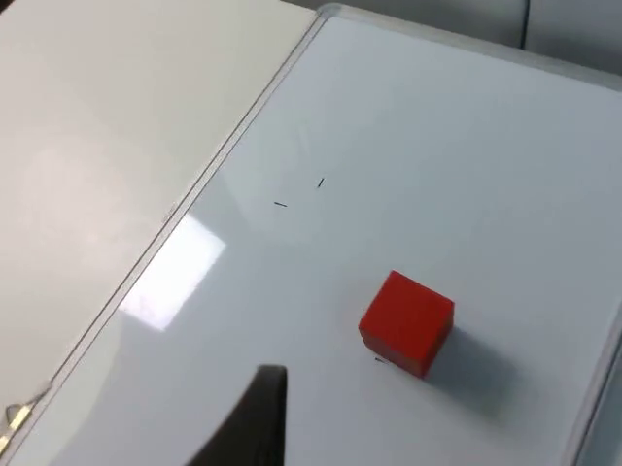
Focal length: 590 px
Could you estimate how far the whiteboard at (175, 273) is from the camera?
20.9 inches.

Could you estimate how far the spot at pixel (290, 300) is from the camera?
19.3 inches.

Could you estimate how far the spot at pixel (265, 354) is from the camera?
18.6 inches.

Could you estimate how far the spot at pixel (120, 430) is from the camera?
18.6 inches.

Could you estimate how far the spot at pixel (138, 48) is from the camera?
27.6 inches.

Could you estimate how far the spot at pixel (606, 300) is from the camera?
17.1 inches.

